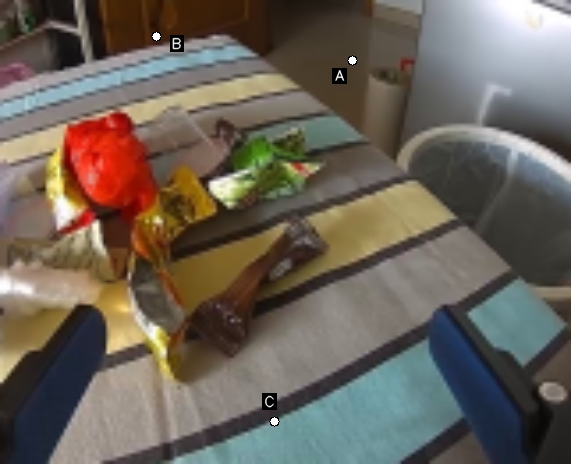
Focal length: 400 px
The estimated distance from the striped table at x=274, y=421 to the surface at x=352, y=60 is 186.3 cm.
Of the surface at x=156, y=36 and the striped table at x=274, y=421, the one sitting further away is the surface at x=156, y=36.
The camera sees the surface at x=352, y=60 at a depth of 176.0 cm.
